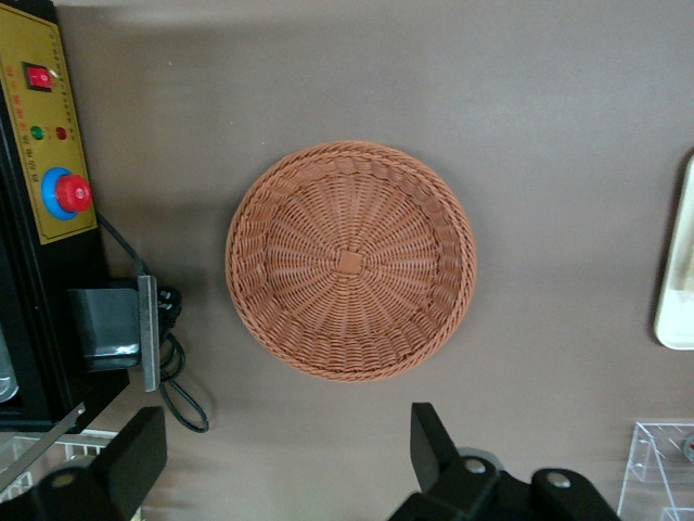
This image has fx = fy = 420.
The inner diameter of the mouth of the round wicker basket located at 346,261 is 0.274m.
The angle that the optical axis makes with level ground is 74°.
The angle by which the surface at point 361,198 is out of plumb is 89°.
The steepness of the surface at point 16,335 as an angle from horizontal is 2°.
